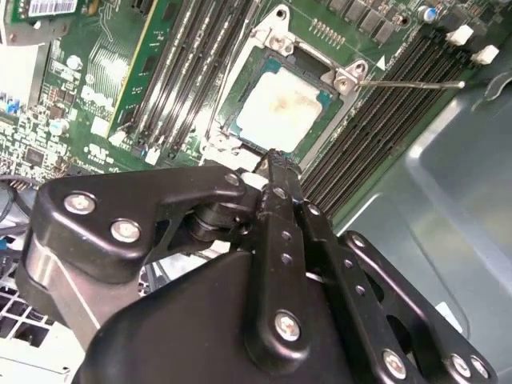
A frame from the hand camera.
[request] Could you work out how the thin locking lever rod at pixel column 408, row 82 must move to reach the cpu at pixel column 280, row 112, in terms of the camera's left/right, up/down and forward/back? In centimetres, please. A rough figure will do. Use signs: + is left and up and forward. Return JSON.
[reply] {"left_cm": 8, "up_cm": -2, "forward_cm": 1}
[request] For grasp planning: is the width of the cpu more than 6 centimeters? Return JSON.
[reply] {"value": false}
